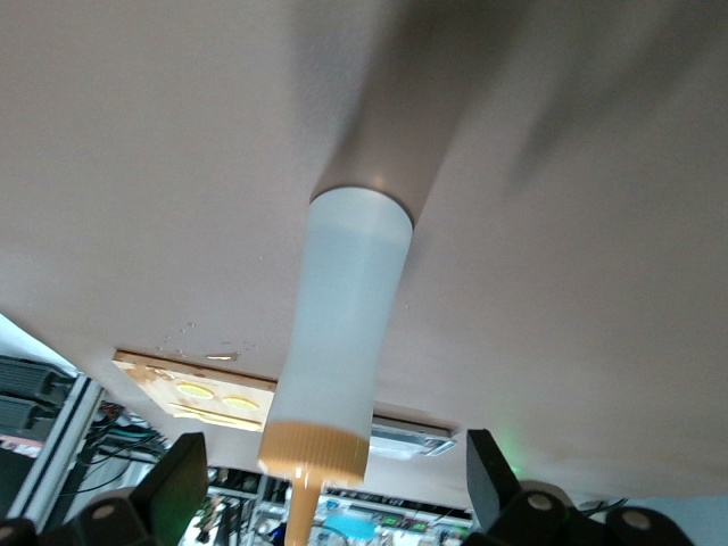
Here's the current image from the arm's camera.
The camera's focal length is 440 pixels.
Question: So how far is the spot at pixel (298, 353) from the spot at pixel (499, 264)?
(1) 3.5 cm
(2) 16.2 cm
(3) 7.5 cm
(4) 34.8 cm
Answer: 2

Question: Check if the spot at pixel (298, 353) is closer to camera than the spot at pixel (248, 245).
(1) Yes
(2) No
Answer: 1

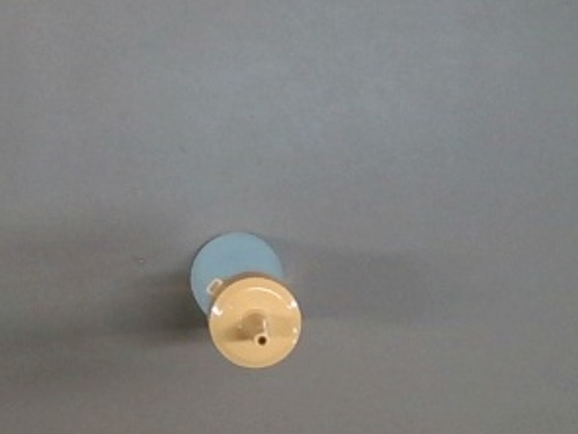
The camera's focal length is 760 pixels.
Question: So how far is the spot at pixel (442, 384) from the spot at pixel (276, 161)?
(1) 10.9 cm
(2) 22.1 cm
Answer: 2

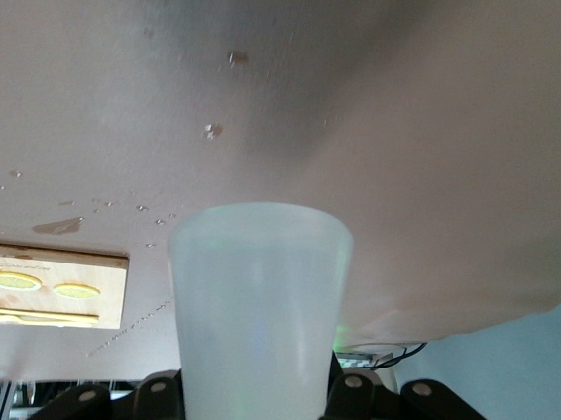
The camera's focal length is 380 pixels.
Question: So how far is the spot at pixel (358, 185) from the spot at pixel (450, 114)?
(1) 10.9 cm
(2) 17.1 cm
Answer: 1

